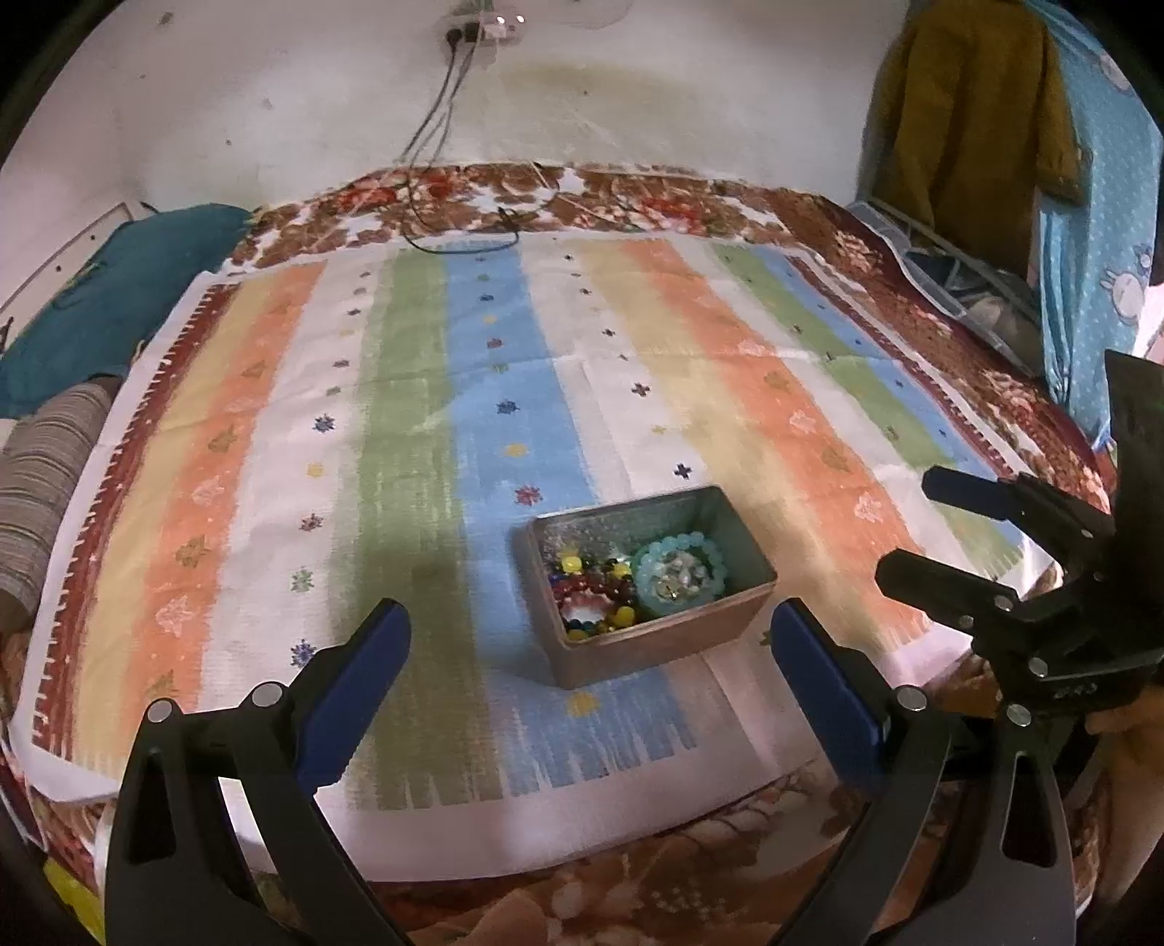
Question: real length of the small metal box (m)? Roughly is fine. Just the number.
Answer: 0.16

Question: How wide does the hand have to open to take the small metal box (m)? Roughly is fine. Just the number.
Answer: 0.11

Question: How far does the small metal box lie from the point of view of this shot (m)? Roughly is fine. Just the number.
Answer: 0.31

